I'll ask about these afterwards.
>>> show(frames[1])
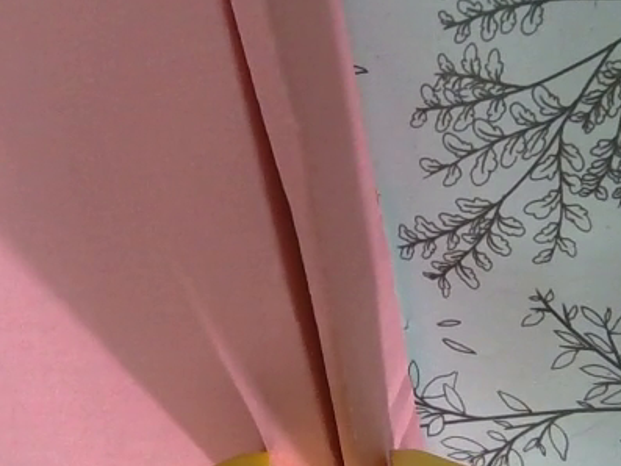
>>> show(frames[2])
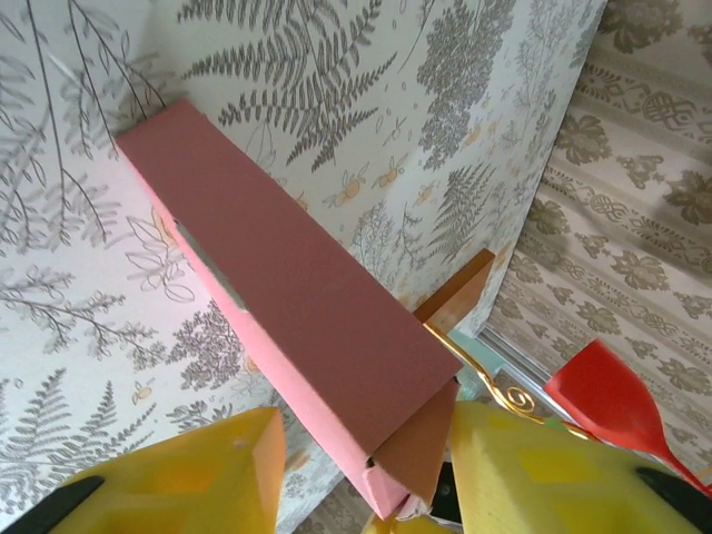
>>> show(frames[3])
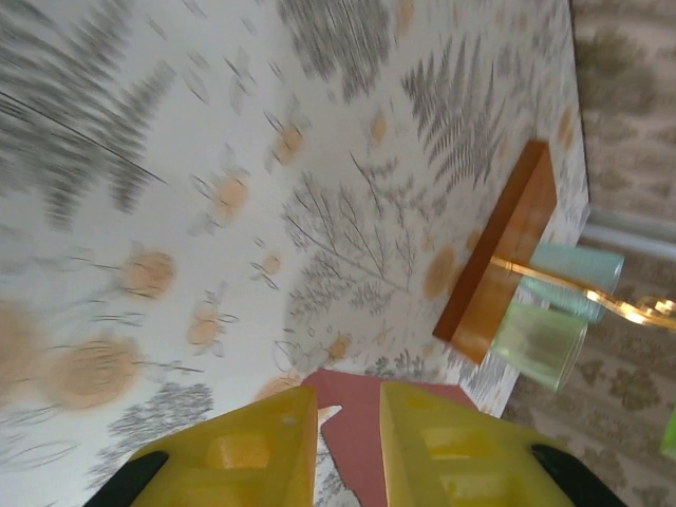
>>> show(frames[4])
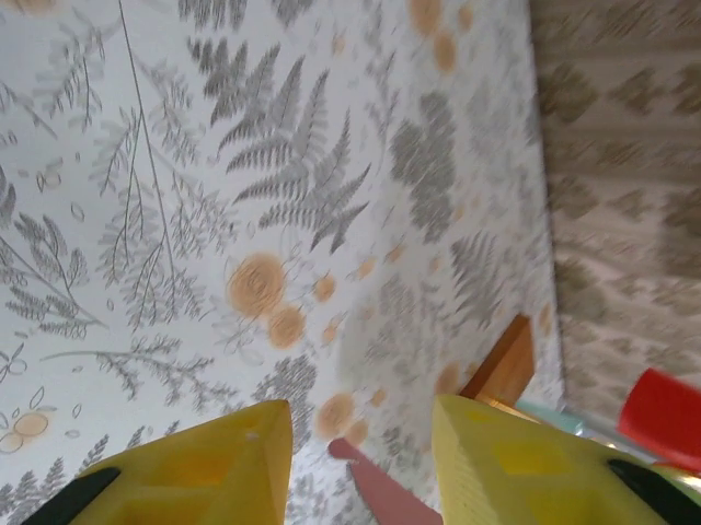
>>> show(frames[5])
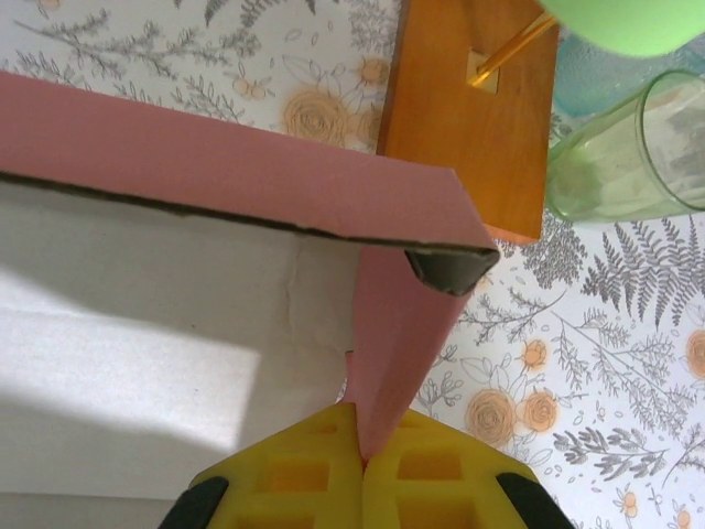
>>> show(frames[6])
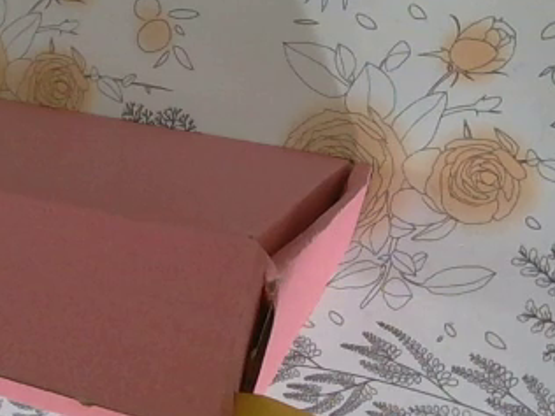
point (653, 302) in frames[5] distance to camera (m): 0.34
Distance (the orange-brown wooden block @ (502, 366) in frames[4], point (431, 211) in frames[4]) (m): 0.27
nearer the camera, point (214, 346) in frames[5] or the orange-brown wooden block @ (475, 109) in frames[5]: point (214, 346) in frames[5]
